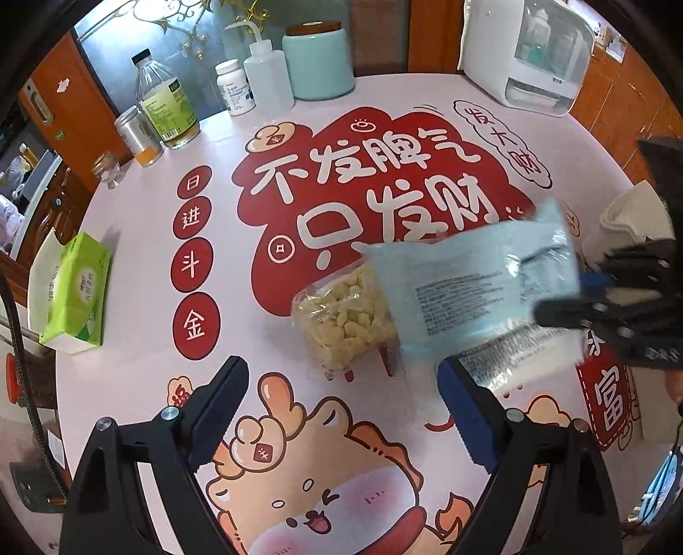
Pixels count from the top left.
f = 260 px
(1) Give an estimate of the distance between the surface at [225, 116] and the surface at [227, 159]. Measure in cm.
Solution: 15.3
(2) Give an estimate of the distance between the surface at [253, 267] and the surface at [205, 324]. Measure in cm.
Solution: 6.8
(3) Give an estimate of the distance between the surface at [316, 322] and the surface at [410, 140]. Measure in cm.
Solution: 26.1
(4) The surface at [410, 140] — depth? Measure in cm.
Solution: 28.6
